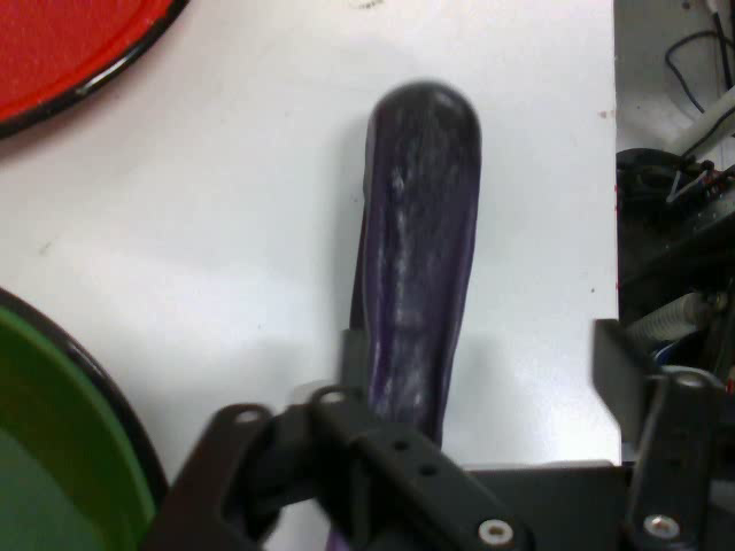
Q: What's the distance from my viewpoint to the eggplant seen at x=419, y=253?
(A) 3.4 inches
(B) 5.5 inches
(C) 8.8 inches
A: C
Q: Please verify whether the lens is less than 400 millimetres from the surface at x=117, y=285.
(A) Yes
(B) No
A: A
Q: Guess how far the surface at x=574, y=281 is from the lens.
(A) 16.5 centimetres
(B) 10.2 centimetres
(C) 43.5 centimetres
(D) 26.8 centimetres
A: D
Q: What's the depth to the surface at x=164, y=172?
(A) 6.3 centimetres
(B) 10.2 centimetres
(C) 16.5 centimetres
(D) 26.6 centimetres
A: D
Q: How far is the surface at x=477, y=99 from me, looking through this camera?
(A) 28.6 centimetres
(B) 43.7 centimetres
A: A
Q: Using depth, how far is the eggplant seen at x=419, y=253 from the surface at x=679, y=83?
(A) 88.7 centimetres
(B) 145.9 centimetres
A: A
